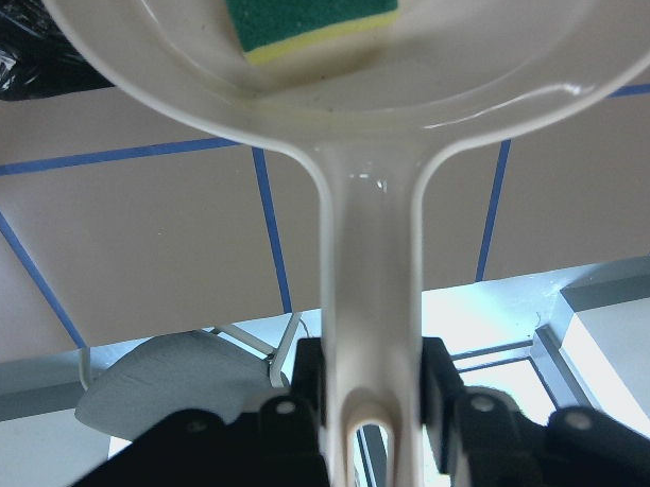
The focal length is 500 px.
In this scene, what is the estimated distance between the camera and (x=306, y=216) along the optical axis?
49.9cm

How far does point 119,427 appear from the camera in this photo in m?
1.32

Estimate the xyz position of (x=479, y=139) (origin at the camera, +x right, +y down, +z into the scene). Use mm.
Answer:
(48, -32, 153)

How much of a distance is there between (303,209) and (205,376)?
2.838 ft

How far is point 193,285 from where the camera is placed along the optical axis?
53.5cm

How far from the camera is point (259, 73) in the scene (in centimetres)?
20.0

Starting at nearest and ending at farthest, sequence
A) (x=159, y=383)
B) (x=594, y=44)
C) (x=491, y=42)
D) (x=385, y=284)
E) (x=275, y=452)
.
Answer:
(x=275, y=452) < (x=385, y=284) < (x=594, y=44) < (x=491, y=42) < (x=159, y=383)

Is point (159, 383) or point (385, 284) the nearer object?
point (385, 284)

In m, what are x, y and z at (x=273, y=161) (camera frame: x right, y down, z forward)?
(-0.047, -0.074, 0.452)

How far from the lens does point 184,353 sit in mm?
1169

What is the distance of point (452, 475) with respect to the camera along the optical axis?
10.8cm

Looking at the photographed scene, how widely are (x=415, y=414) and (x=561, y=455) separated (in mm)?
51

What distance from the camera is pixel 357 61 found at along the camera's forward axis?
0.20 metres

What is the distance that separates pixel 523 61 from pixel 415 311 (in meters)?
0.11

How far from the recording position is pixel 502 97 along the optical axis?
18.4cm

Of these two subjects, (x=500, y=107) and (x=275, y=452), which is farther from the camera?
(x=500, y=107)

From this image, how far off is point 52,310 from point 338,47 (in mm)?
461

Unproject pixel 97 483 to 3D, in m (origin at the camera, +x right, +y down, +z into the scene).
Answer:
(-0.039, 0.041, 0.086)

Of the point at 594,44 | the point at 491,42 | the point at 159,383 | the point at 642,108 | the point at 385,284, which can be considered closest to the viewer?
the point at 385,284

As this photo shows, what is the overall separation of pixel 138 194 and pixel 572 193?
1.470 ft

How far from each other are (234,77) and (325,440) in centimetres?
13.9

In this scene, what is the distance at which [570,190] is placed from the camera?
53.4cm

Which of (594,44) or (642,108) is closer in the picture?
(594,44)
